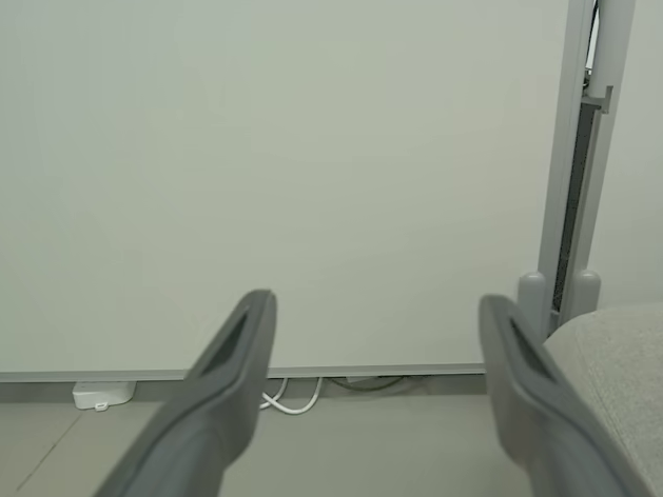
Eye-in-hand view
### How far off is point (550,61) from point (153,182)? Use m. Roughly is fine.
0.55 metres

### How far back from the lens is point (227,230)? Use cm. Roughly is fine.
76 centimetres

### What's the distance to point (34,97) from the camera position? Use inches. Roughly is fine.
28 inches

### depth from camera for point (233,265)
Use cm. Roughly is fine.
79 centimetres

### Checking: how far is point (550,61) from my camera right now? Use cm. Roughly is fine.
63 centimetres

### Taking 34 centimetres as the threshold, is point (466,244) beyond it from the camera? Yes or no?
yes

